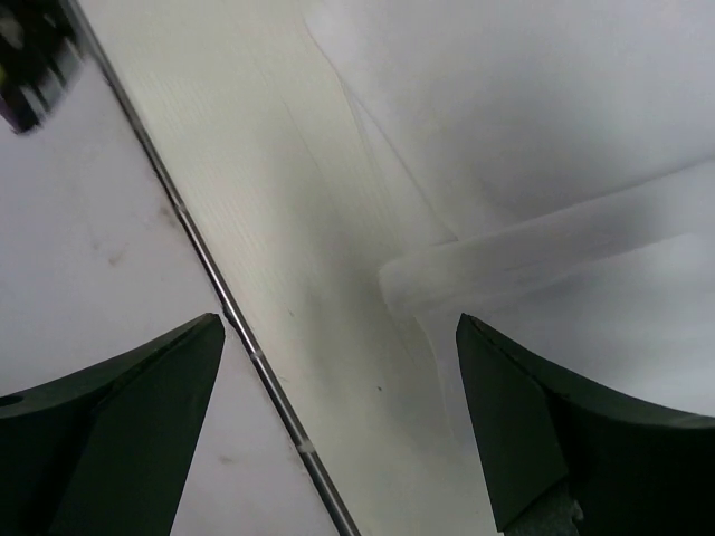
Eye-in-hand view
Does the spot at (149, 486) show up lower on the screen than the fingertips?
yes
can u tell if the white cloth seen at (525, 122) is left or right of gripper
right
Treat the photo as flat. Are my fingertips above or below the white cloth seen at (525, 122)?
below
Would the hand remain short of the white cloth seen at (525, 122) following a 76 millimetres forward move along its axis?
no
